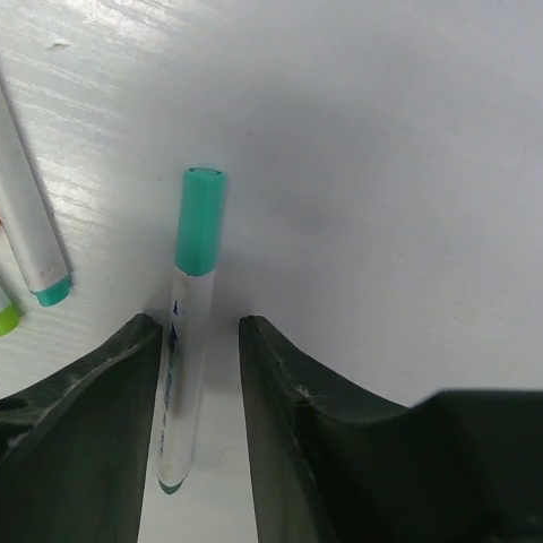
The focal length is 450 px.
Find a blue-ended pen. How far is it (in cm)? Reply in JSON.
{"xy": [203, 191], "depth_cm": 12.6}
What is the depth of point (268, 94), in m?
0.124
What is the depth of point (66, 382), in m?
0.085
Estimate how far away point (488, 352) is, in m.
0.163
